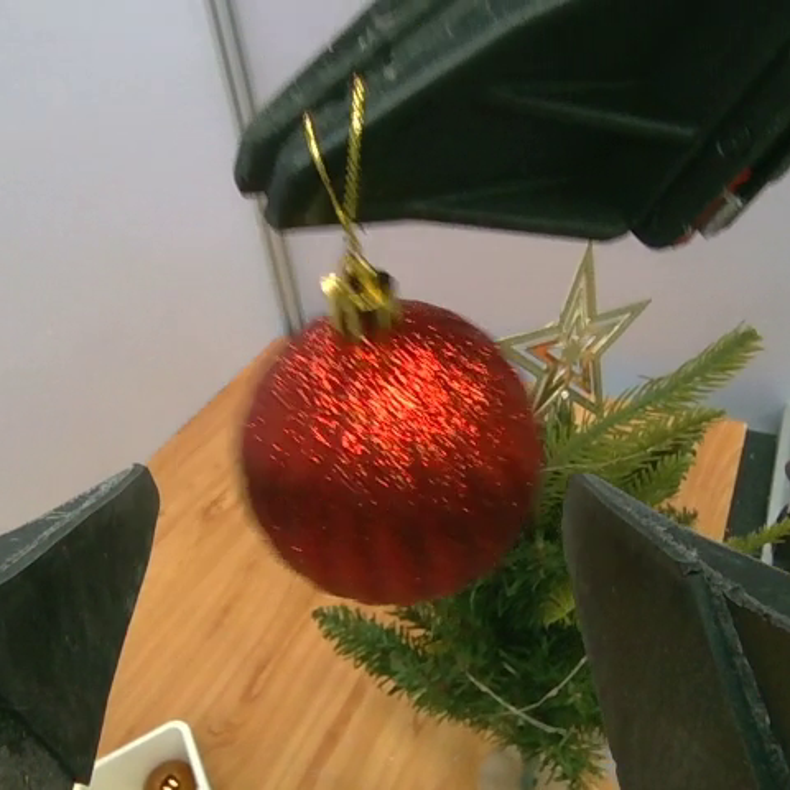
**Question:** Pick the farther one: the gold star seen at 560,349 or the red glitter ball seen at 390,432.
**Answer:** The gold star.

